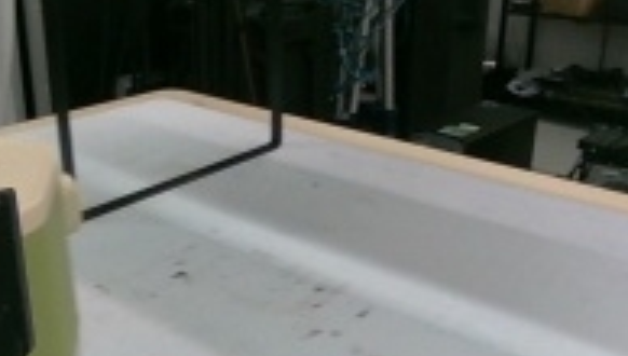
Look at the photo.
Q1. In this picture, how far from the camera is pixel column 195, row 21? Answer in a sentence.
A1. Pixel column 195, row 21 has a depth from the camera of 1489 mm.

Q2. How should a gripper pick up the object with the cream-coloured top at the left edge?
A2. Grip its sides gently, keeping it upright.

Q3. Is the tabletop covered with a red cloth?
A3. No, there's no red cloth on the tabletop.

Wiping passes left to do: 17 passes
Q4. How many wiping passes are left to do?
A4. There are 17 passes left to do.

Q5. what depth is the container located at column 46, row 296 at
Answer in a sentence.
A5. The distance between the lens and the container located at column 46, row 296 is 168 mm.

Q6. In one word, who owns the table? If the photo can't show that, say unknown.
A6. Unknown

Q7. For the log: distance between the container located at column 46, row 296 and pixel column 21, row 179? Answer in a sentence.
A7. The segment joining the container located at column 46, row 296 and pixel column 21, row 179 has a length of 30 mm.

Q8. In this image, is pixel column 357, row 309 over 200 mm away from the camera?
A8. yes

